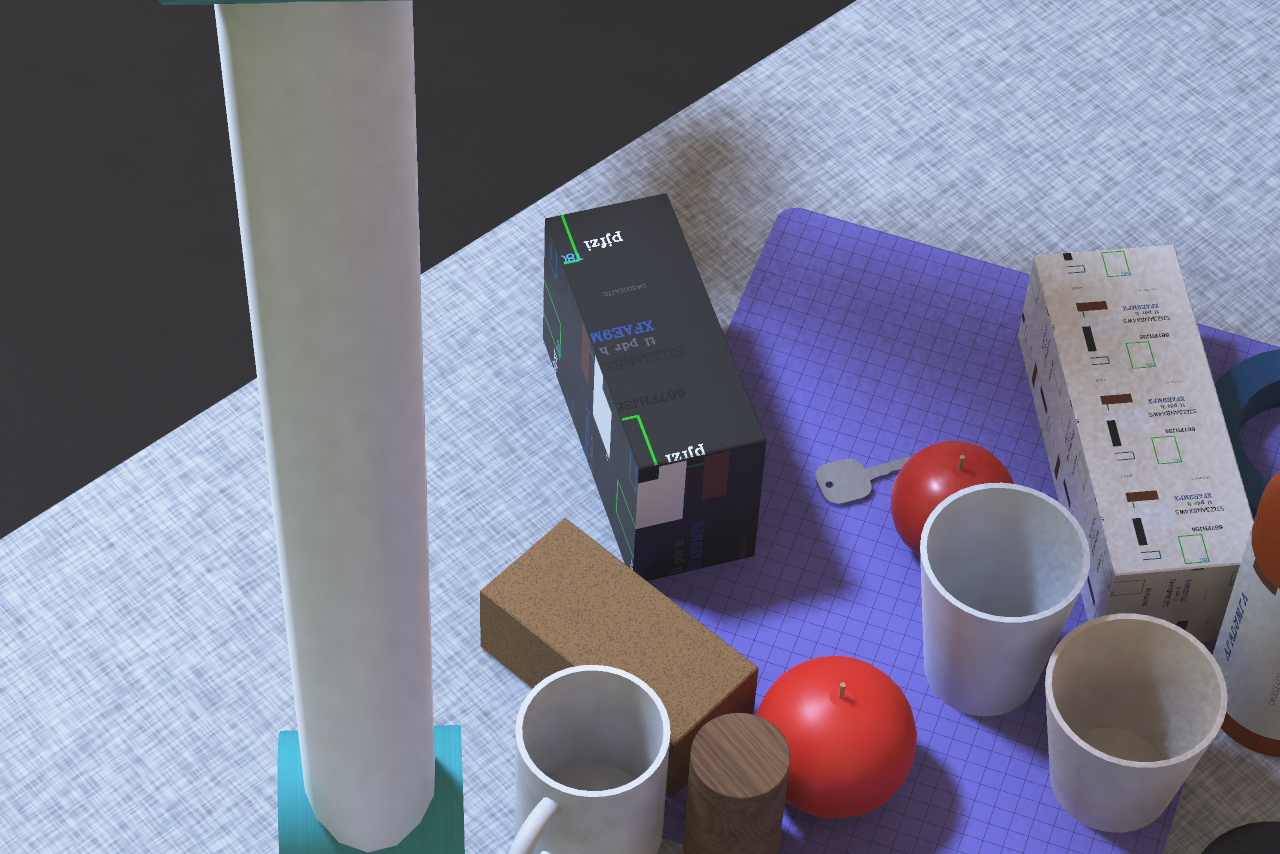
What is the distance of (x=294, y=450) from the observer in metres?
1.098

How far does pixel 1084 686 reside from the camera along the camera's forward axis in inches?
62.70

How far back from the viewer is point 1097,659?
5.194ft

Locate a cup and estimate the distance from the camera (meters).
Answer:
(1130,715), 1.611 meters

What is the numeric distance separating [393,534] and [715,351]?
1.633 feet

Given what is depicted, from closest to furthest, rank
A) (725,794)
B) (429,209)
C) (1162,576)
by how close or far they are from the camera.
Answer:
(725,794), (1162,576), (429,209)

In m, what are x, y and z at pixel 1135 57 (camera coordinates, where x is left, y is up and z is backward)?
(-0.278, 0.207, -1.893)

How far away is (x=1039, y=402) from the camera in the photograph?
172.8 centimetres

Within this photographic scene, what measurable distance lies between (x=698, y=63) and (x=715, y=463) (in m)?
1.139

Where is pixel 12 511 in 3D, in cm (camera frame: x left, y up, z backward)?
(44.9, -6.0, -241.4)

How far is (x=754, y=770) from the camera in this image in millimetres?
1507

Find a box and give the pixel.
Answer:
[613,627]

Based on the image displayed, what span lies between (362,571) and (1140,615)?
520 mm

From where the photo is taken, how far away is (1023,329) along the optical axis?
5.747ft

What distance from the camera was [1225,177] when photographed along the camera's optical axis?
1841 mm

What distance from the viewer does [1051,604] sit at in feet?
5.283

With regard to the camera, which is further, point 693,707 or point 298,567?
point 693,707

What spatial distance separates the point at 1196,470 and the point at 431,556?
0.377m

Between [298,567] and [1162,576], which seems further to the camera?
[1162,576]
